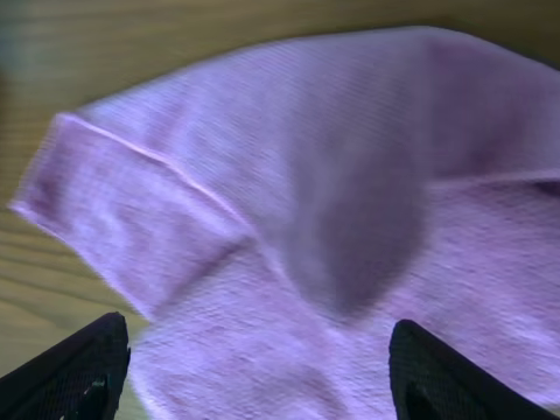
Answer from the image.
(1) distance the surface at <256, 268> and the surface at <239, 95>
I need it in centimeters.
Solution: approximately 9.4 cm
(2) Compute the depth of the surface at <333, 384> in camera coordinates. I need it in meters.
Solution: approximately 0.191 m
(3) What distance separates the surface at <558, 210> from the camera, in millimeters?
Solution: approximately 167 mm
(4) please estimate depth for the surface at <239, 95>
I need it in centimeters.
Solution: approximately 20.4 cm
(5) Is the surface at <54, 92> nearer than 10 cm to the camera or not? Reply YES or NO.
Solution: NO
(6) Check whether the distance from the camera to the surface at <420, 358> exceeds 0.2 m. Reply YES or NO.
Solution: NO
